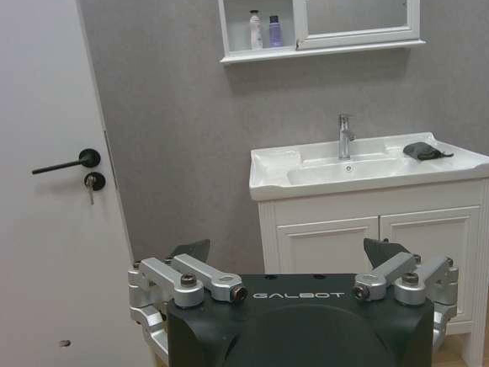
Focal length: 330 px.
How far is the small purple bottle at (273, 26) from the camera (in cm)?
122.4
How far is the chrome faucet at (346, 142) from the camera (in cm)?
135.8
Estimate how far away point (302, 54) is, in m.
1.200
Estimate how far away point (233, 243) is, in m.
1.497
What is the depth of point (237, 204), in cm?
145.3
